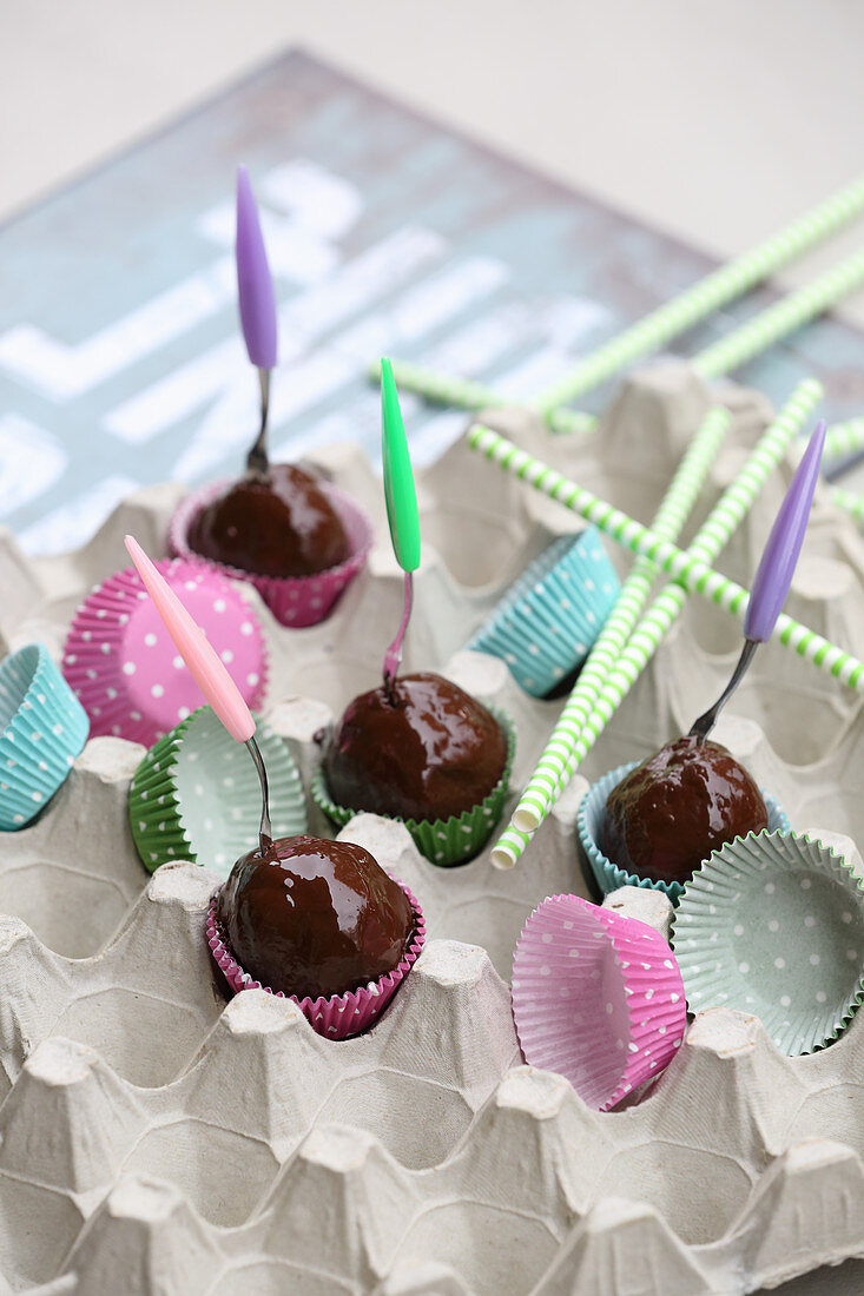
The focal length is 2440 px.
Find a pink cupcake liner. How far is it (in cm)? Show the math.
Pixel: (338, 1005)
Endpoints: (217, 966), (398, 986)
Size in the image = √((398 - 217)² + (986 - 966)²) = 182 px
Real size ≈ 4.2 cm
Distance = focal length × real size / size in the image = 2440 × 4.2 / 182 = 56.3 cm
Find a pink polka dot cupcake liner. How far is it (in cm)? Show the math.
Pixel: (595, 999)
Endpoints: (552, 896), (634, 1088)
Size in the image = √((634 - 552)² + (1088 - 896)²) = 209 px
Real size ≈ 4.7 cm
Distance = focal length × real size / size in the image = 2440 × 4.7 / 209 = 54.9 cm
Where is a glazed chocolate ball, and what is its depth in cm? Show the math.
Pixel: (314, 918)
Endpoints: (218, 903), (410, 931)
Size in the image = √((410 - 218)² + (931 - 903)²) = 194 px
Real size ≈ 4.4 cm
Distance = focal length × real size / size in the image = 2440 × 4.4 / 194 = 55.3 cm
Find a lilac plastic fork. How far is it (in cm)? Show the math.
Pixel: (773, 572)
Endpoints: (700, 740), (823, 418)
Size in the image = √((823 - 700)² + (740 - 418)²) = 345 px
Real size ≈ 7.9 cm
Distance = focal length × real size / size in the image = 2440 × 7.9 / 345 = 55.9 cm
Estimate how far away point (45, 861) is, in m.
0.606
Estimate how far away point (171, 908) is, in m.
0.564
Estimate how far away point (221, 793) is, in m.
0.607
